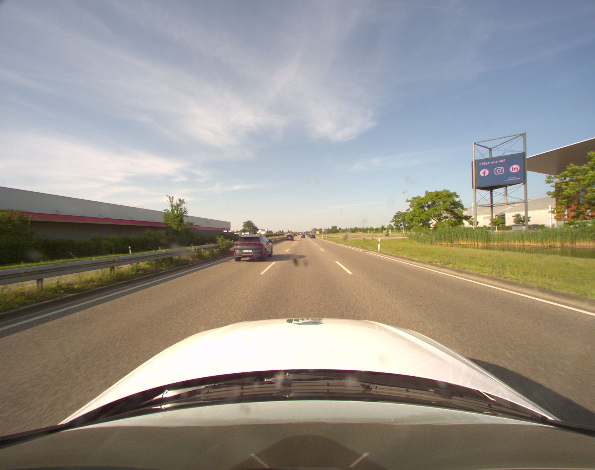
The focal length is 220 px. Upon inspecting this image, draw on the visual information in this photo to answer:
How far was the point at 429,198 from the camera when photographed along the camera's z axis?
127 ft

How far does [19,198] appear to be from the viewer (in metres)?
30.3

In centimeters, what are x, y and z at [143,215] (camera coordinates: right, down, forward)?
(-3817, -442, 5374)

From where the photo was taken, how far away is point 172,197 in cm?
5157

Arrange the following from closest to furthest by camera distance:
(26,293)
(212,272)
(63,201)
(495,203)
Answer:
(26,293), (212,272), (495,203), (63,201)

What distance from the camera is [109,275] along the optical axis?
7113 millimetres

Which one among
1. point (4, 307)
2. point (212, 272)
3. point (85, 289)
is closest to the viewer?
point (4, 307)

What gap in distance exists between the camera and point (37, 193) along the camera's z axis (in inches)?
1280

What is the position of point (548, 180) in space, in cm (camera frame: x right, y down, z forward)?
(3450, -736, 3107)

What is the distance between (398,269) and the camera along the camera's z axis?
9498mm

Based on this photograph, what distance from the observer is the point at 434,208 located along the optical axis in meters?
39.2

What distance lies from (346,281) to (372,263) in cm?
486

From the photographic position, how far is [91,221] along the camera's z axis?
36.2m

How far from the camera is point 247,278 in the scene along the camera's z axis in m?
7.91

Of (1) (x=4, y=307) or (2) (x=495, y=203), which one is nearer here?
(1) (x=4, y=307)

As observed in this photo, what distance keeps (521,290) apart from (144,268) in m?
12.4

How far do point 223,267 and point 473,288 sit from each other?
957 centimetres

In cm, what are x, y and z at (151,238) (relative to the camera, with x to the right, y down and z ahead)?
(-2841, 82, 4215)

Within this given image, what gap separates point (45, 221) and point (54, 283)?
36.7 metres

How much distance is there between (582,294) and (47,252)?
132 ft

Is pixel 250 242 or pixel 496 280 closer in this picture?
pixel 496 280

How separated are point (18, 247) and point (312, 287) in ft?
108

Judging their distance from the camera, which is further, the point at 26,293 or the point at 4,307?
the point at 26,293
